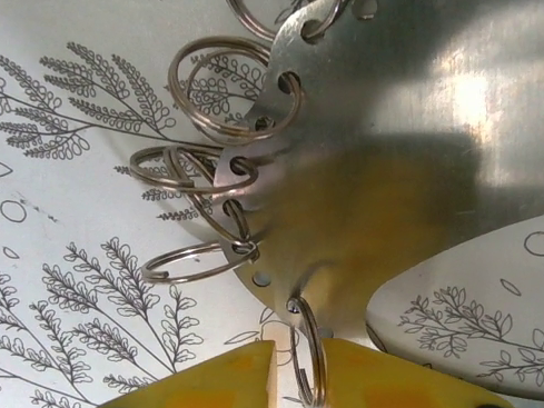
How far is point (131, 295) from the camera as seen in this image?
0.11 meters

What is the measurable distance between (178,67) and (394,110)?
0.04 meters

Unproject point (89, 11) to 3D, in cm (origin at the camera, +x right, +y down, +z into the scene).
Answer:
(-3.5, -3.7, 8.4)

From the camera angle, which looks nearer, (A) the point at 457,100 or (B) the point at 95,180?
(A) the point at 457,100

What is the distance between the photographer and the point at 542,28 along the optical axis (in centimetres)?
7.1

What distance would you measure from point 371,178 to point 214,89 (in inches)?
1.40

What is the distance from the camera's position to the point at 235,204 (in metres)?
0.09

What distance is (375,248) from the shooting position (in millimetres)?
91

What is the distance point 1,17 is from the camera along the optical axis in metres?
0.09

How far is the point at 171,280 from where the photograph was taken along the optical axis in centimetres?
10.3

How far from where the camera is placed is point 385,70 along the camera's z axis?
78 mm

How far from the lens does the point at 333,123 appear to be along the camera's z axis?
8.2 centimetres

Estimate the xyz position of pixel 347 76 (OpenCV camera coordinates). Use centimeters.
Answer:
(1.4, -2.4, 7.9)

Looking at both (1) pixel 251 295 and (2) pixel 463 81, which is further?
(1) pixel 251 295

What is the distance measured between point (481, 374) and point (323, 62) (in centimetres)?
7.9

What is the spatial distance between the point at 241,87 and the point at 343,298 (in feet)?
0.17

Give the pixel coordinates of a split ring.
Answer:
(319,369)
